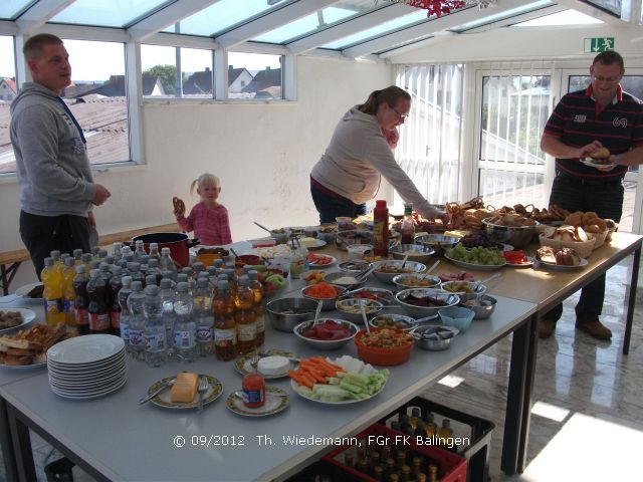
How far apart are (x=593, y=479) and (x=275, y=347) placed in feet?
5.02

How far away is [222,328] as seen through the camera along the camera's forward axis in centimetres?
179

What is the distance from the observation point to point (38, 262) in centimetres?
303

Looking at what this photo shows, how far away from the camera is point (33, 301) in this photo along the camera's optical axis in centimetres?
231

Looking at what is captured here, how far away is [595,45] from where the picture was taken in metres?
6.15

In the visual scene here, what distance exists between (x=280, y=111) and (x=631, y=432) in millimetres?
4469

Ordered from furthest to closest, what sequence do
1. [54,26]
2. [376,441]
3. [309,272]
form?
[54,26] → [309,272] → [376,441]

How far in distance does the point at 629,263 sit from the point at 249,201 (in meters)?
3.67

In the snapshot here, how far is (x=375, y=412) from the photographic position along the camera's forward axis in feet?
5.15

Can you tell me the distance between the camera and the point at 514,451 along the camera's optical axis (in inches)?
99.2

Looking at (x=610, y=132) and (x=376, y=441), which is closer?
(x=376, y=441)

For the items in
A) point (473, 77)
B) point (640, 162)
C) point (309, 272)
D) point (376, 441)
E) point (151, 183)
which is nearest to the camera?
point (376, 441)

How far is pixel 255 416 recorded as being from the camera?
1511 millimetres

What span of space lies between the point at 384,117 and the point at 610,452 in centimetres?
208

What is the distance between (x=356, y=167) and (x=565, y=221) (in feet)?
4.07

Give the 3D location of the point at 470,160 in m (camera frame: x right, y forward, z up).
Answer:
(1.80, 7.53, 0.97)

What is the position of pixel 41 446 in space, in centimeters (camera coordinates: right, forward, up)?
(-122, 271, -89)

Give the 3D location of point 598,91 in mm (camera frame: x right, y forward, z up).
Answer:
(1653, 3732, 891)

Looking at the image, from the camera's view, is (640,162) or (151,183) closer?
(640,162)

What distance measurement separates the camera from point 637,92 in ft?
20.8

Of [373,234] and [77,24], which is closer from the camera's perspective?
[373,234]

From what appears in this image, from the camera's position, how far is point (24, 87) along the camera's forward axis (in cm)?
288

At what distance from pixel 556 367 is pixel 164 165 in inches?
136
